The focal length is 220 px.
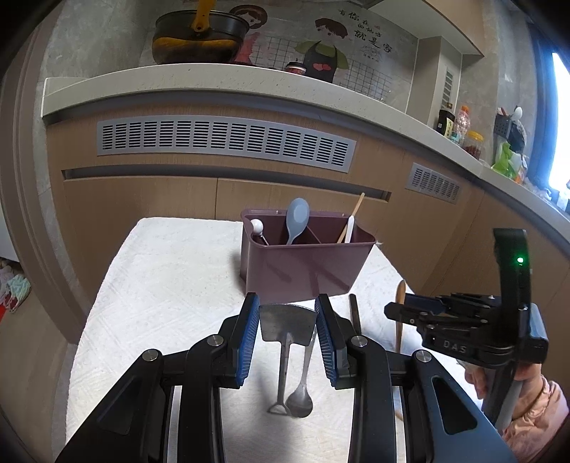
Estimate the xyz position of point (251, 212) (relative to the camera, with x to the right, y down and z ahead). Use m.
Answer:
(-0.048, -0.040, 0.303)

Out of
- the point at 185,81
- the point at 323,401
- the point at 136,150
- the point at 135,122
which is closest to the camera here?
the point at 323,401

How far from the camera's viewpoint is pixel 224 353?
0.248ft

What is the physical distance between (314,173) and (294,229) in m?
0.22

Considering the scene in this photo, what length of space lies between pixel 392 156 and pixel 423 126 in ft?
0.41

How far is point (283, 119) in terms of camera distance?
39.4 centimetres

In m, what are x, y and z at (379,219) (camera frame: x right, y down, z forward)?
(0.263, -0.060, 0.576)

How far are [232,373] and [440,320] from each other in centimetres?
17.4

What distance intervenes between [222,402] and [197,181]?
410mm

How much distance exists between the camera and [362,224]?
574 mm

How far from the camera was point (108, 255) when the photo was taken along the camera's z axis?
0.47 m

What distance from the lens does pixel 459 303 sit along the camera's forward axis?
0.18 meters

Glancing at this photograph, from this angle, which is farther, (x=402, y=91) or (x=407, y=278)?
(x=402, y=91)

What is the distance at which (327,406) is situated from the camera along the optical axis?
0.608ft

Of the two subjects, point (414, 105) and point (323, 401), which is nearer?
point (323, 401)

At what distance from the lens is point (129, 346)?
0.19 m

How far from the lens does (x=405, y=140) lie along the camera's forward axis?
1.507ft

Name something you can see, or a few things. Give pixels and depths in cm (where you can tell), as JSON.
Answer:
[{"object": "metal spoon", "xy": [301, 399], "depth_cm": 18.9}, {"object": "metal spatula", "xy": [287, 331], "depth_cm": 12.2}, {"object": "white towel", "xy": [160, 285], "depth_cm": 28.2}, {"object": "white handle", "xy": [349, 228], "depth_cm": 34.9}, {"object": "wooden spoon", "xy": [399, 338]}, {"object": "purple box", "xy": [299, 264], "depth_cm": 27.2}]
